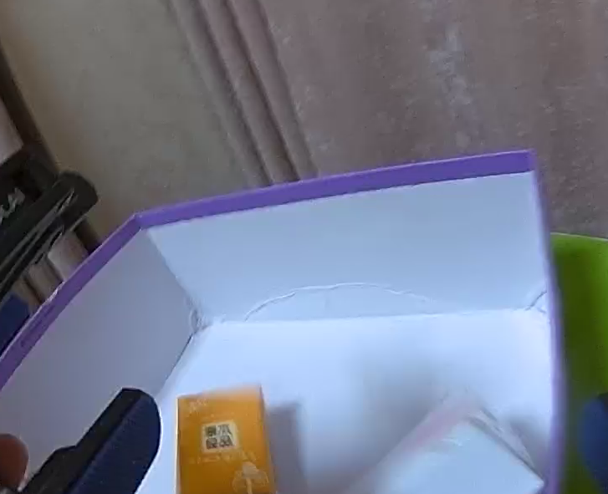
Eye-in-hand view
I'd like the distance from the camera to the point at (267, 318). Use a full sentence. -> The point at (267, 318) has a depth from the camera of 38.6cm.
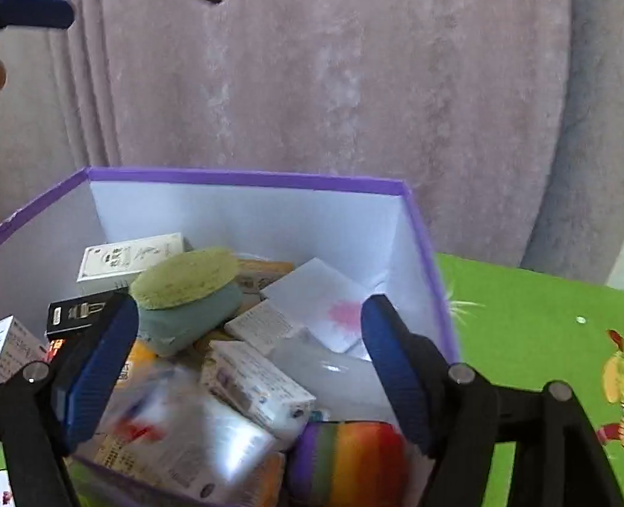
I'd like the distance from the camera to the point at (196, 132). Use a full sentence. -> The point at (196, 132) has a depth from the camera of 65.5cm.
